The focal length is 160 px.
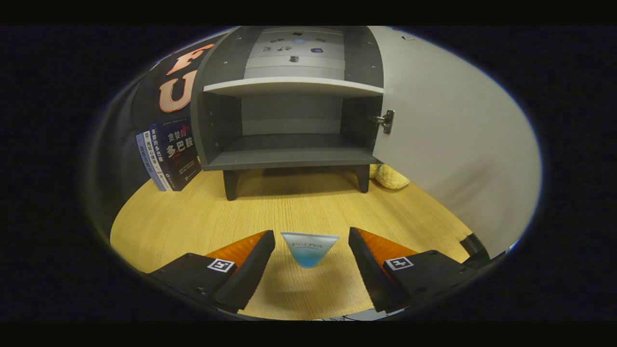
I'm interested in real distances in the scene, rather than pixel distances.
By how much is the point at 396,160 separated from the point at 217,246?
43.5 centimetres

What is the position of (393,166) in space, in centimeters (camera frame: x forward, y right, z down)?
(35.4, 20.0, -3.9)

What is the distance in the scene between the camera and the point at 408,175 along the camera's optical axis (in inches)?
12.09

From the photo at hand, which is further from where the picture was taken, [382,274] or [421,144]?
[421,144]

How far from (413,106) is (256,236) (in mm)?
368

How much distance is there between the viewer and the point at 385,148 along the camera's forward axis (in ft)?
1.223

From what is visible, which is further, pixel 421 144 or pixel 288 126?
pixel 288 126

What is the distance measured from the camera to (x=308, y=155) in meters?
0.423

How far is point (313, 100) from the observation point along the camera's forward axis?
59.7 cm

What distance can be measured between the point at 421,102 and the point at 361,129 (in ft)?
0.990

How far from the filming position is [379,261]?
84mm

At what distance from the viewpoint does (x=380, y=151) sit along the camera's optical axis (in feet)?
1.300

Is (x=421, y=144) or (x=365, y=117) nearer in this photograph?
(x=421, y=144)

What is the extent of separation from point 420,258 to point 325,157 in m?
0.366

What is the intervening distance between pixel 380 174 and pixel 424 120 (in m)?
0.236

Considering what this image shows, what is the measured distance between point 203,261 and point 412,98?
0.408 m

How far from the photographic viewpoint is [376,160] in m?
0.420

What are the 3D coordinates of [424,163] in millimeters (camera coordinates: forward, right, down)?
(253, 222, -38)

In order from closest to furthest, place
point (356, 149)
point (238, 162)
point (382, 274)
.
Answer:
point (382, 274), point (238, 162), point (356, 149)

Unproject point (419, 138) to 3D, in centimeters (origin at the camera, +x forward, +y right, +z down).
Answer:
(25.4, 21.5, -9.5)

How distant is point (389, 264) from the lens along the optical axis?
71 mm

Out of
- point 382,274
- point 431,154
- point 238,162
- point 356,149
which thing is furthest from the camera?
point 356,149

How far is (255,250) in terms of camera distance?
107 mm
